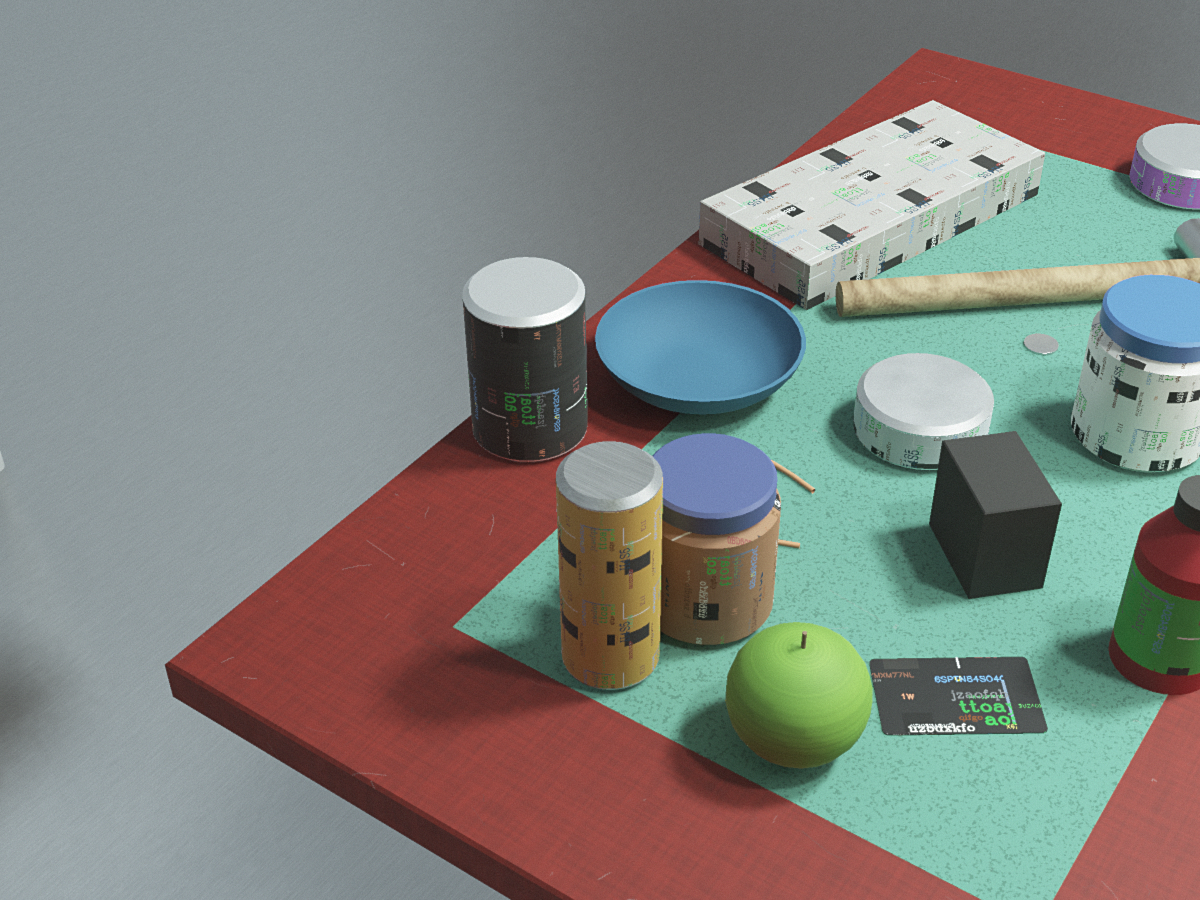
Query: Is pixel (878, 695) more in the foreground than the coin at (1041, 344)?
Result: yes
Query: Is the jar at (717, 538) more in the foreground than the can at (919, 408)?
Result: yes
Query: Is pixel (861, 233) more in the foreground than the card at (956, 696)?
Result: no
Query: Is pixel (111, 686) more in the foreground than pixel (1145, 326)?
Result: no
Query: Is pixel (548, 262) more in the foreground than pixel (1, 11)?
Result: yes
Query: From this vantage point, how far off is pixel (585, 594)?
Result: 81.2 centimetres
